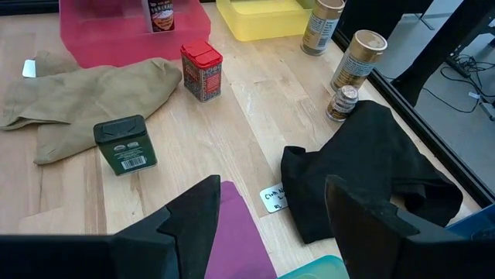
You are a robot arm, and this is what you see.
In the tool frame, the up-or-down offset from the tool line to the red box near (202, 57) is 4 centimetres up.
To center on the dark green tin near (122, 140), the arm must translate left.
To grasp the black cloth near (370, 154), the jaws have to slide right.
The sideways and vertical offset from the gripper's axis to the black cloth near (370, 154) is 17 centimetres right and 10 centimetres down.
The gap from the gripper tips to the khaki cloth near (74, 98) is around 41 centimetres.
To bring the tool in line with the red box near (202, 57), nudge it left.
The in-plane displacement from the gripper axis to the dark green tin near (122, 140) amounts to 16 centimetres left and 5 centimetres down.
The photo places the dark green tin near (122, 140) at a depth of 30 centimetres.
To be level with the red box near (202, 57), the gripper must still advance 32 centimetres.
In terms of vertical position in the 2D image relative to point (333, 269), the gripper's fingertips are further up.
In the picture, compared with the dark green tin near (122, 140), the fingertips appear lower.
